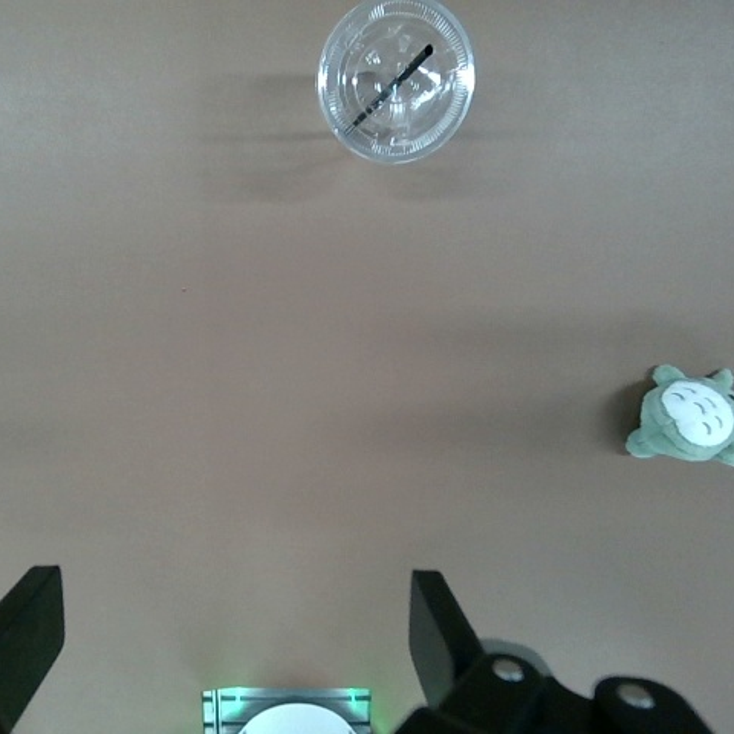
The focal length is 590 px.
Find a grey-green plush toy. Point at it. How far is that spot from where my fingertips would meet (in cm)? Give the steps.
Where the fingertips would meet: pixel (243, 584), depth ≈ 16.4 cm
Grey-green plush toy: pixel (695, 416), depth ≈ 52.1 cm
Forward = object depth - fingertip depth = 52.1 - 16.4 = 35.7 cm
Right of the fingertips ≈ 37.8 cm
Down from the fingertips ≈ -1.8 cm
Straight-line distance = sqrt(forward^2 + right^2 + down^2) = sqrt(35.7^2 + 37.8^2 + (-1.8)^2) = 52.0 cm
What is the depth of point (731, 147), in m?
0.509
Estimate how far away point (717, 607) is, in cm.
62.9
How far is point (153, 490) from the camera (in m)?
0.595
